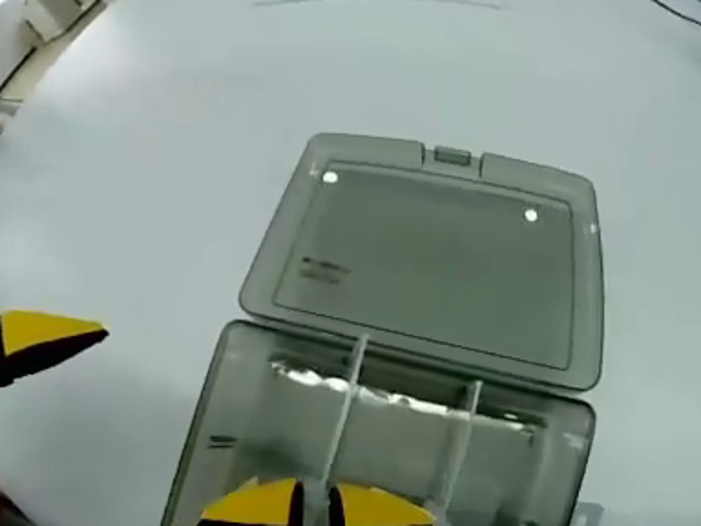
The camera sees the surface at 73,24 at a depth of 2842 mm.
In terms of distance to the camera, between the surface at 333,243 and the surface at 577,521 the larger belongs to the surface at 333,243.
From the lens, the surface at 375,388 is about 181 mm away.
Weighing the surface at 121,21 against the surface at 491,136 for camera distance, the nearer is the surface at 491,136.
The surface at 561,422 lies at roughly 133 mm from the camera.
